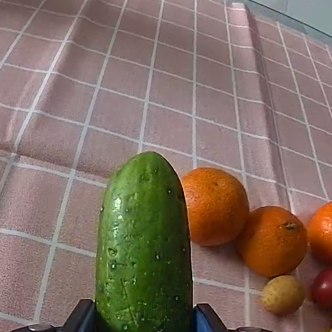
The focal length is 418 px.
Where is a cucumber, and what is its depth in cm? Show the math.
Position in the image: (145, 286)
Endpoints: (94, 291), (192, 288)
Apparent size = √((192 - 94)² + (291 - 288)²) = 98 px
Physical size ≈ 3.1 cm
Depth = focal length · physical size / apparent size = 418 · 3.1 / 98 = 13.2 cm
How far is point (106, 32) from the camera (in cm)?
34.5
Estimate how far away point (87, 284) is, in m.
0.211
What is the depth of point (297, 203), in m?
0.292
